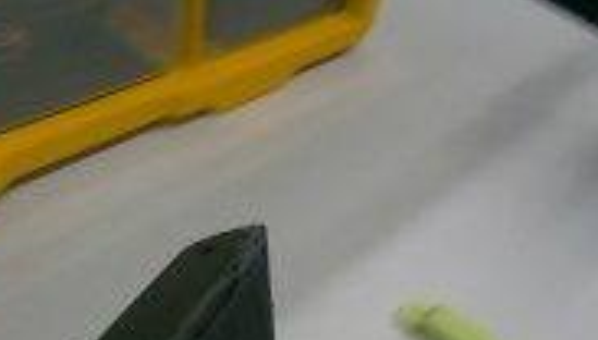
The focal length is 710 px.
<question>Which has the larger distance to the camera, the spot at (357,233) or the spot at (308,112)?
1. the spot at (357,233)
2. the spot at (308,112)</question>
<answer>2.</answer>
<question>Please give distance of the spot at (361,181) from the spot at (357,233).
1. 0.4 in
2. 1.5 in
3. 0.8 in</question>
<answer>2.</answer>
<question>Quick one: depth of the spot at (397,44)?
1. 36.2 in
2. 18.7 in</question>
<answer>2.</answer>
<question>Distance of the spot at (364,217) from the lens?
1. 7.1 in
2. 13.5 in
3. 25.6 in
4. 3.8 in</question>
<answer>2.</answer>
